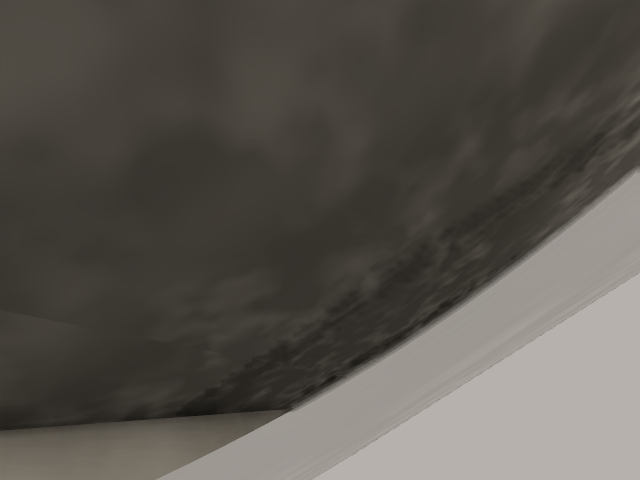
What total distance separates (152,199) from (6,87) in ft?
0.160

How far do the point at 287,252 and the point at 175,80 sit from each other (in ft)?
0.359

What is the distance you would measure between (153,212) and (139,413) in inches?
8.53

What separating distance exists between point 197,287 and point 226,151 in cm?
8.5

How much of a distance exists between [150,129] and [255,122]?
35mm

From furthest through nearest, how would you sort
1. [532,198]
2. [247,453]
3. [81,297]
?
1. [532,198]
2. [81,297]
3. [247,453]

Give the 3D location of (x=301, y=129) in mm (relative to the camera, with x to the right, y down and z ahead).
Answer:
(-7, -45, 126)

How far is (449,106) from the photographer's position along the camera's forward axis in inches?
6.19

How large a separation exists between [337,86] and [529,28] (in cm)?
10.0

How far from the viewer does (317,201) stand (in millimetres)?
164

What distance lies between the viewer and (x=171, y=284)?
0.519ft

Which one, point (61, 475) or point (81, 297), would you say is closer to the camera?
point (81, 297)

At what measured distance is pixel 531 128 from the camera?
8.31 inches

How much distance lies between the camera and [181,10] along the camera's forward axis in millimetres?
82

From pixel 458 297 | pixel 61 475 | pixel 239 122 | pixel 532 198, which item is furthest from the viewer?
pixel 458 297

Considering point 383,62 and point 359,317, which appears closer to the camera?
point 383,62

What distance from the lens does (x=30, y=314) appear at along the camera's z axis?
131mm

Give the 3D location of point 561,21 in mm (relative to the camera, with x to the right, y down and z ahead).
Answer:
(116, -105, 150)

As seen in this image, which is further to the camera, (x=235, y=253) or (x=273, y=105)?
(x=235, y=253)

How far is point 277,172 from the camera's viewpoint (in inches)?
5.39

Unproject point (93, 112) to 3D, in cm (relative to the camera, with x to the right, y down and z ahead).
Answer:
(-6.5, -3.6, 8.9)

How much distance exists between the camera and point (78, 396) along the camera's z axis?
19.4cm

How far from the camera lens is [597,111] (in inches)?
9.39
